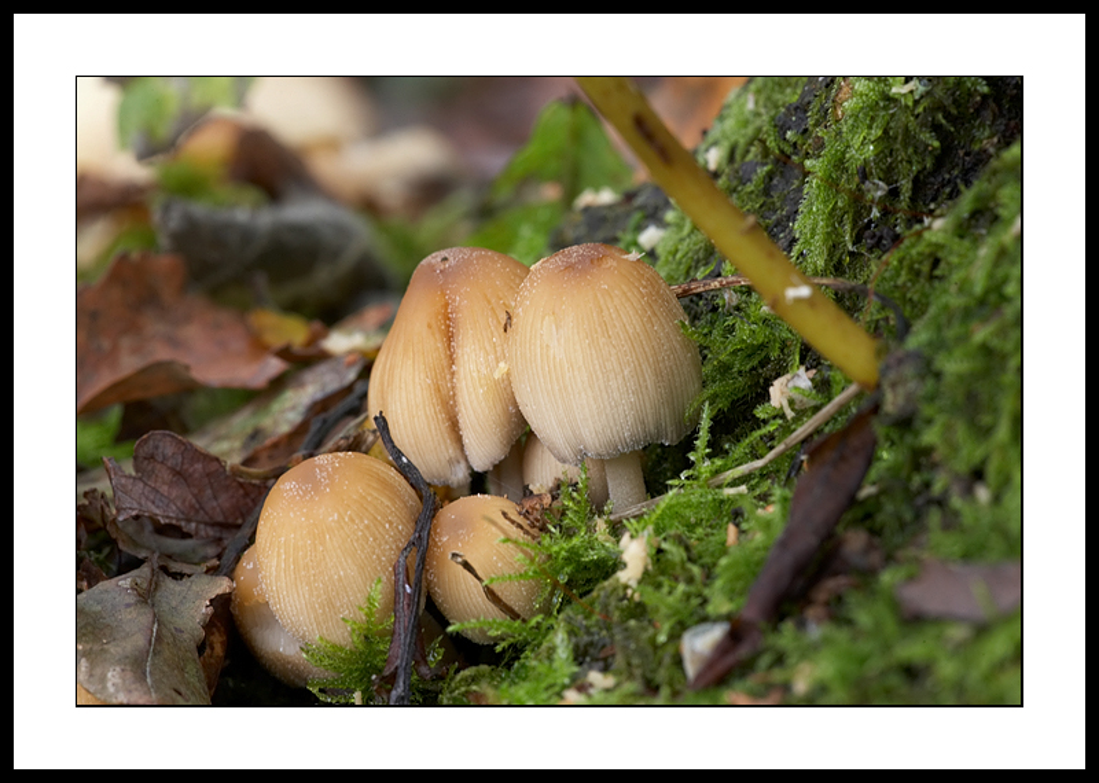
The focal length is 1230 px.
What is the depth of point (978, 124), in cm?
17.5
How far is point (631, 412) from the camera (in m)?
0.175
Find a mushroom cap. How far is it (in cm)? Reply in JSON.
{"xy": [451, 366], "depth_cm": 19.2}
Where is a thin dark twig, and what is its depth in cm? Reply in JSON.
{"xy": [401, 587], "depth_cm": 17.4}
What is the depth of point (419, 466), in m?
0.195
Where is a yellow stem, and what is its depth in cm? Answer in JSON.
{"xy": [734, 231], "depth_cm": 14.8}
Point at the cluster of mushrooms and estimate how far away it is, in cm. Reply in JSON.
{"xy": [465, 422], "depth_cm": 19.0}
